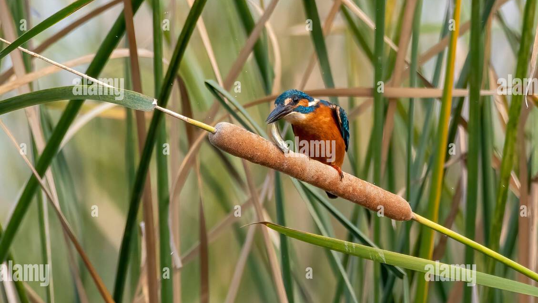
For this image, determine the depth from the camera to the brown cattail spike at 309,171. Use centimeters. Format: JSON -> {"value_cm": 53.1}
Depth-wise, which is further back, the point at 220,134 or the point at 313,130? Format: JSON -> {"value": "point at 313,130"}
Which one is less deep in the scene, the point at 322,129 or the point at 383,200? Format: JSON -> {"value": "point at 383,200"}
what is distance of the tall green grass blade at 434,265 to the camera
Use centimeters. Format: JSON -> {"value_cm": 54.1}
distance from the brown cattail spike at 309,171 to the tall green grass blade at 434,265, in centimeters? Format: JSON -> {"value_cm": 13.6}
